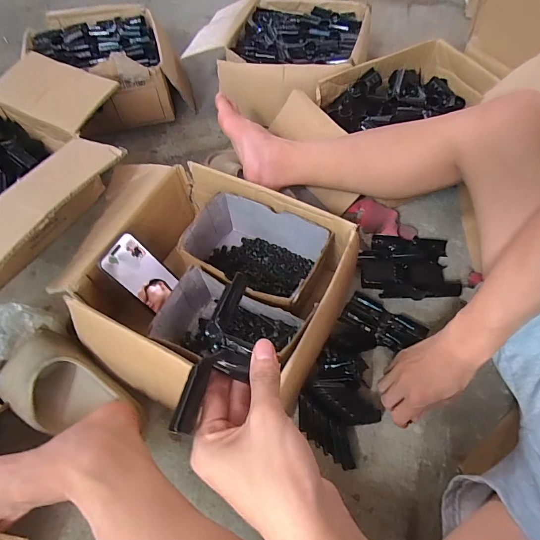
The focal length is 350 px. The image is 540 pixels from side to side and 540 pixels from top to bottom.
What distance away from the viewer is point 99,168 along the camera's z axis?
0.57 metres

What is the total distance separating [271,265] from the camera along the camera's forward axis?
0.63 meters

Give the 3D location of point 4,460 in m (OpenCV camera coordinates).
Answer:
(-0.295, 0.212, 0.392)

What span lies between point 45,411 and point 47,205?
0.970 ft

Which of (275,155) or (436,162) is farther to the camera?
(275,155)

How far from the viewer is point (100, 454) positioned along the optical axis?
38.2 cm

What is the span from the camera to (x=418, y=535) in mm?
434

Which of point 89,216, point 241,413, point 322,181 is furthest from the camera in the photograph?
point 89,216

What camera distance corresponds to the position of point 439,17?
3.749 ft

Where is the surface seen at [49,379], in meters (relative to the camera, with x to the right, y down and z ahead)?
(-0.325, 0.161, 0.521)

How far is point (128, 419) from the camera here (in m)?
0.45

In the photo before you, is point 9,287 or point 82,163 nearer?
point 82,163

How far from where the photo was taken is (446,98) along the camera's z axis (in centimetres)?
74.5

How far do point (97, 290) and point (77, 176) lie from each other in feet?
0.64

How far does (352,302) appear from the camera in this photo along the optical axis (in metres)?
0.60

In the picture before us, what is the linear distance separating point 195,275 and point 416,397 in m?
0.34

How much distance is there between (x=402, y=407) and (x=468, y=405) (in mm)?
138

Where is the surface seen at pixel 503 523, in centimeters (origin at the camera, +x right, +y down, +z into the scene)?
(21.7, 23.6, 32.8)

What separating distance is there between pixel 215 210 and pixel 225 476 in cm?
45.6

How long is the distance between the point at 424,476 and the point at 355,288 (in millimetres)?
288

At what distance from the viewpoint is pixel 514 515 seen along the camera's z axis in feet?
1.08

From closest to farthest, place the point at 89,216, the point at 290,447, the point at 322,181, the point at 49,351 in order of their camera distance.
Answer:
the point at 290,447
the point at 49,351
the point at 322,181
the point at 89,216

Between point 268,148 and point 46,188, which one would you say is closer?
point 46,188
